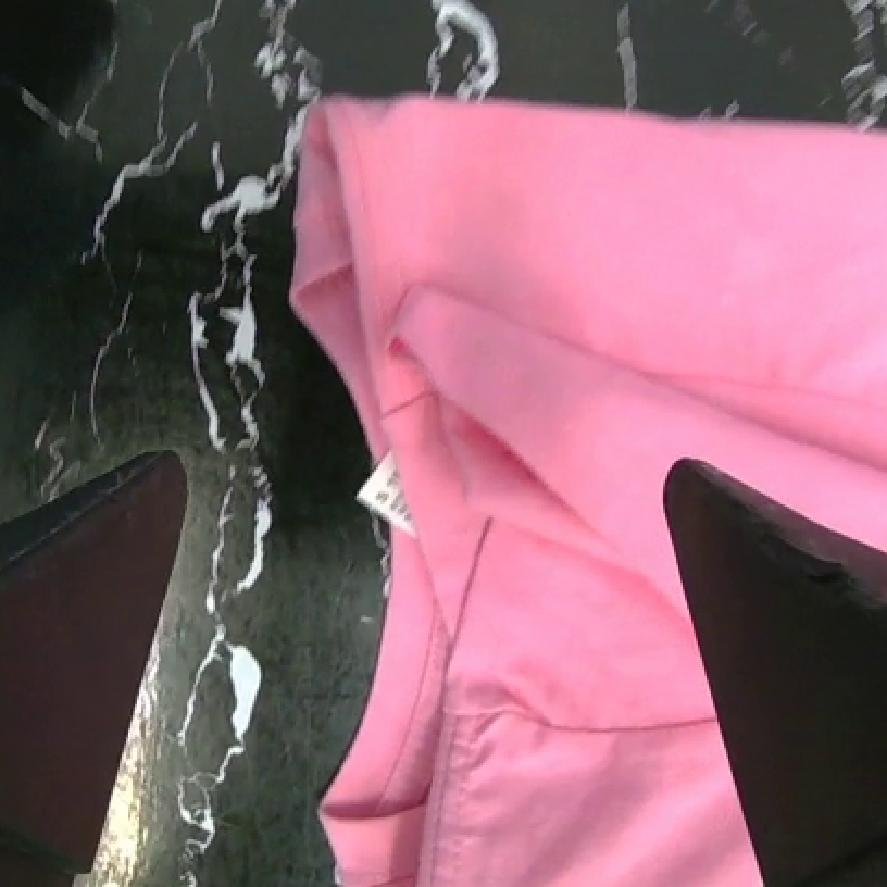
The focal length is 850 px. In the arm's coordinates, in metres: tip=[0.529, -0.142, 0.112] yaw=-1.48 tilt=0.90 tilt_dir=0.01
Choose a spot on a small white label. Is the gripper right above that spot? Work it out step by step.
Small white label: pixel (381, 494)
Spot straight below the gripper: (396, 453)
Error right in the picture ≈ -0.003 m
Error up in the picture ≈ -0.012 m
Picture right, in the arm's axes = (cos(yaw), sin(yaw)) = (cos(-1.48), sin(-1.48)) = (0.091, -0.996)
Picture up, in the arm's axes = (-sin(yaw), cos(yaw)) = (0.996, 0.091)
Move = error right × picture right + error up × picture up = -0.003 × (0.091, -0.996) + (-0.012) × (0.996, 0.091) = (-0.012, 0.002) m
New position = tip + move = (0.529, -0.142) + (-0.012, 0.002) = (0.517, -0.140) m
Distance to move = √((-0.012)² + 0.002²) = 0.012 m
Lined up (within 0.02 m)? 0.012 < 0.02, so yes
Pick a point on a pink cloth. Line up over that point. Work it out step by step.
Pink cloth: pixel (566, 301)
Spot straight below the gripper: (396, 453)
Error right in the picture ≈ 0.047 m
Error up in the picture ≈ 0.043 m
Picture right, in the arm's axes = (cos(yaw), sin(yaw)) = (cos(-1.48), sin(-1.48)) = (0.091, -0.996)
Picture up, in the arm's axes = (-sin(yaw), cos(yaw)) = (0.996, 0.091)
Move = error right × picture right + error up × picture up = 0.047 × (0.091, -0.996) + 0.043 × (0.996, 0.091) = (0.047, -0.043) m
New position = tip + move = (0.529, -0.142) + (0.047, -0.043) = (0.576, -0.185) m
Distance to move = √(0.047² + (-0.043)²) = 0.064 m
Lined up already (within 0.02 m)? 0.064 ≥ 0.02, so no
